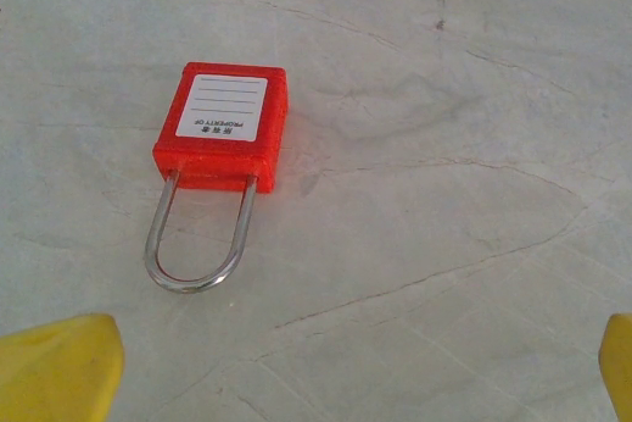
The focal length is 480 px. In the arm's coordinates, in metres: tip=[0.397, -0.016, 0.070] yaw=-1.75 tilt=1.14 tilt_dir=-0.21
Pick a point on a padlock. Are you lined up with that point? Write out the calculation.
Padlock: at (222, 134)
Where the gripper would land if it went straight down: (348, 405)
Offset right in the image: about -0.045 m
Offset up in the image: about 0.078 m
Image right, in the arm's axes = (cos(yaw), sin(yaw)) = (cos(-1.75), sin(-1.75)) = (-0.178, -0.984)
Image up, in the arm's axes = (-sin(yaw), cos(yaw)) = (0.984, -0.178)
Move = offset right * image right + offset up * image up = -0.045 * (-0.178, -0.984) + 0.078 * (0.984, -0.178) = (0.085, 0.030) m
Target = tip + move = (0.397, -0.016) + (0.085, 0.030) = (0.482, 0.014) m
Distance to move = sqrt(0.085^2 + 0.030^2) = 0.090 m
Lined up (within 0.02 m)? 0.090 >= 0.02, so no
